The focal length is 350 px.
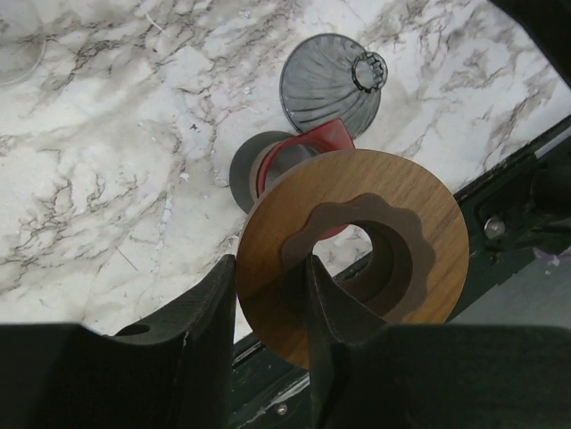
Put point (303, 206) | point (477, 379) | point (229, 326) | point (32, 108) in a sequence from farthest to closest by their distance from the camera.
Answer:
point (32, 108) > point (303, 206) > point (229, 326) > point (477, 379)

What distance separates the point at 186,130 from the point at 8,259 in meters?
0.20

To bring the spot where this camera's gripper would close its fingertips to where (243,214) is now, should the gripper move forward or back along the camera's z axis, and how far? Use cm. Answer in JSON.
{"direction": "forward", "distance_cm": 20.6}

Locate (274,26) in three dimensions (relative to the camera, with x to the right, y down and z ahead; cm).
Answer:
(-1.4, -18.4, 33.3)

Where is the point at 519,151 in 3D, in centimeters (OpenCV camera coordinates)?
(28.7, -8.4, 43.0)

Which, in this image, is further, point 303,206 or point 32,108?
point 32,108

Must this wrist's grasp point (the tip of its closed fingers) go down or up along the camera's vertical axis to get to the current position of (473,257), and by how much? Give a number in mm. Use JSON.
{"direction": "down", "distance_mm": 30}

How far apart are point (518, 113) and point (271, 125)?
12.12 inches

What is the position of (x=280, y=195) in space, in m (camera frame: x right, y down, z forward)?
(-0.003, -0.009, 0.132)

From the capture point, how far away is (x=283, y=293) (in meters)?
0.14

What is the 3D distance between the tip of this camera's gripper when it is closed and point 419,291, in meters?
0.06

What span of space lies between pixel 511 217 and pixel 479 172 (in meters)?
0.07

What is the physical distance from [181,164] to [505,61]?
386mm

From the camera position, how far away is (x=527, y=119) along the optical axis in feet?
1.40

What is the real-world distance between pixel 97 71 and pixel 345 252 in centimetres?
29.7

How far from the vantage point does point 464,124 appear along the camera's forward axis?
0.40m

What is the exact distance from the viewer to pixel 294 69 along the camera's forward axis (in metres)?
0.34

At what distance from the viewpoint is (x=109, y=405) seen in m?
0.04

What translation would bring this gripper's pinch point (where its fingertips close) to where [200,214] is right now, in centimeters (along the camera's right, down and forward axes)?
(-8.0, -2.3, 19.5)

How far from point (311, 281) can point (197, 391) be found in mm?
53

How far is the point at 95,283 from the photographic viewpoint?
1.079 ft

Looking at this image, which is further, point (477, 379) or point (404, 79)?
point (404, 79)

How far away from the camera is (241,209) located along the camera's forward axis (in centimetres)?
35.4

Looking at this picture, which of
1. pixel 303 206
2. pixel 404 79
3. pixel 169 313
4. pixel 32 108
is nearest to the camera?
pixel 169 313

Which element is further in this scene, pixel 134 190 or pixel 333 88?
pixel 333 88

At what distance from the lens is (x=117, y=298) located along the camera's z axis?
1.104ft

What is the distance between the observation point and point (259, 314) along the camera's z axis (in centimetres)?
14.4
